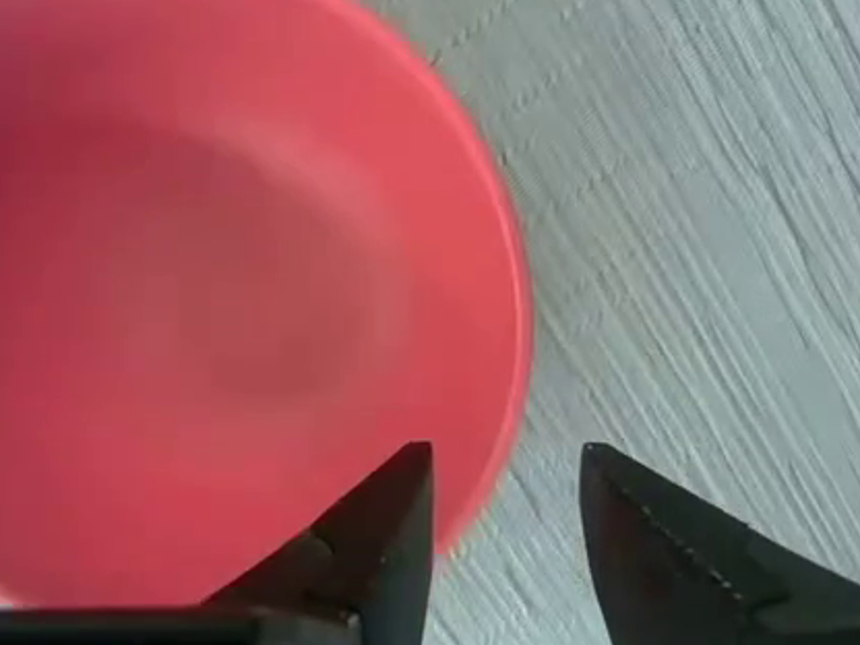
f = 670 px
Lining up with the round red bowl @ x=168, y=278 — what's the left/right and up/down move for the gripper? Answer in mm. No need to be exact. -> left 89 millimetres; up 11 millimetres
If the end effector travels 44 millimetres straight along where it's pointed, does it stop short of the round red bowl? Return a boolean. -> true
